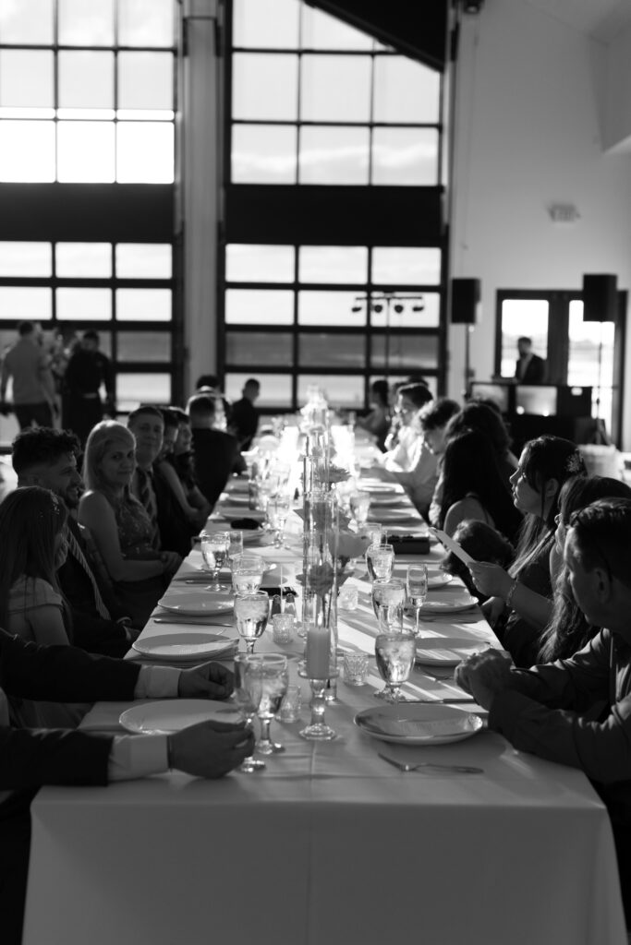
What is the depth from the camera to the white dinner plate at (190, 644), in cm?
254.9
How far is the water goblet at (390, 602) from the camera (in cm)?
251.4
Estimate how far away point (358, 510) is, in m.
4.184
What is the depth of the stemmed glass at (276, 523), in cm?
423.0
